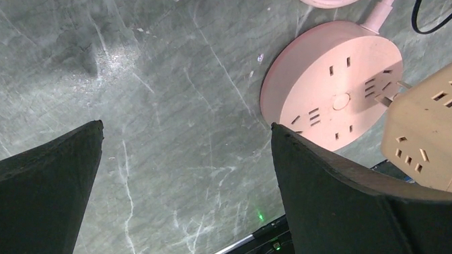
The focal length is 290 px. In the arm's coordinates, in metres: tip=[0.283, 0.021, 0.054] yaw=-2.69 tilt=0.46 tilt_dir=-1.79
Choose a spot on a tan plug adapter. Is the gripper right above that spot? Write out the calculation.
Tan plug adapter: at (432, 136)
Spot straight below the gripper: (167, 85)
Error right in the picture ≈ 0.119 m
Error up in the picture ≈ -0.001 m
Picture right, in the arm's axes = (cos(yaw), sin(yaw)) = (cos(-2.69), sin(-2.69)) = (-0.900, -0.436)
Picture up, in the arm's axes = (-sin(yaw), cos(yaw)) = (0.436, -0.900)
Move = error right × picture right + error up × picture up = 0.119 × (-0.900, -0.436) + (-0.001) × (0.436, -0.900) = (-0.108, -0.051) m
New position = tip + move = (0.283, 0.021) + (-0.108, -0.051) = (0.175, -0.030) m
Distance to move = √((-0.108)² + (-0.051)²) = 0.119 m
Lined up (within 0.02 m)? 0.119 ≥ 0.02, so no
